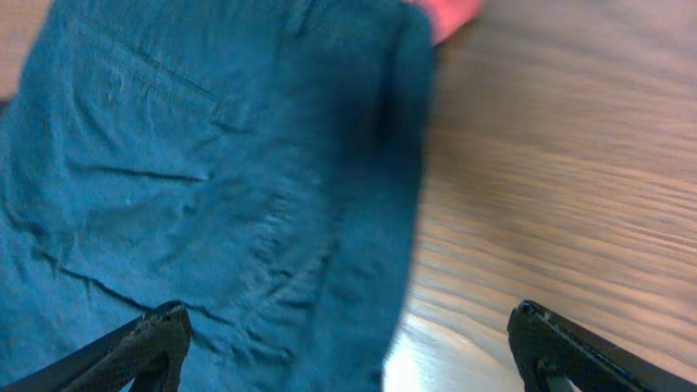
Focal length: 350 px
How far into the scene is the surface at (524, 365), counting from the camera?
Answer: 9.0 cm
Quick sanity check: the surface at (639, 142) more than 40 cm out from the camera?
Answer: no
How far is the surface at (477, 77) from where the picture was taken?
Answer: 23.9 cm
